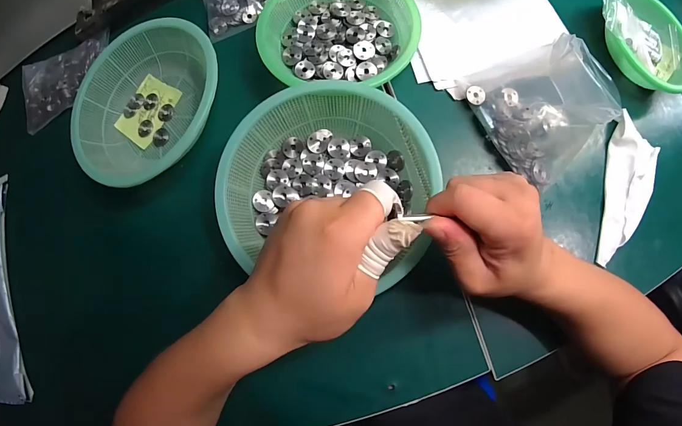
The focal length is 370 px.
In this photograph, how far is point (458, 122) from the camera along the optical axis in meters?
0.370

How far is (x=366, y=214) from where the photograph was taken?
21.7cm

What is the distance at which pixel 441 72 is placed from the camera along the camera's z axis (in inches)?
14.78

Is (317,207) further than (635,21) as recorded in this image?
No

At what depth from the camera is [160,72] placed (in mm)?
397

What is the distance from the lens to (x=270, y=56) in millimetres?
343

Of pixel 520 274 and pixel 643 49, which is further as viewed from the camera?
pixel 643 49

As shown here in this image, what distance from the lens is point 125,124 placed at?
1.278 ft

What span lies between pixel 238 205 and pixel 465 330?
244mm

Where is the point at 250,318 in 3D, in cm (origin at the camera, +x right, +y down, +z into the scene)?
(-5.8, 6.8, 22.7)

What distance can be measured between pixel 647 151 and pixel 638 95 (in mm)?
106

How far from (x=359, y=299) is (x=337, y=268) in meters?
0.025

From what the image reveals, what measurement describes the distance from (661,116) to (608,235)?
8.05 inches

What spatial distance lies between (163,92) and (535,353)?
1.653 feet

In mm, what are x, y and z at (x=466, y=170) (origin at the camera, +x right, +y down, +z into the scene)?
(126, -42, 360)

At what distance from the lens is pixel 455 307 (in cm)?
33.9

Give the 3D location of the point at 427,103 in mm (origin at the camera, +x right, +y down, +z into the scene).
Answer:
(90, -115, 373)

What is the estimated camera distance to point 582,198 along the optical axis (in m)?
0.345

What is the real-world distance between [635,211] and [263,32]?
46.2 centimetres

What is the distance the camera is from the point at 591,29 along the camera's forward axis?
372mm

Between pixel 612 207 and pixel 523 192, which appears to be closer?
pixel 523 192
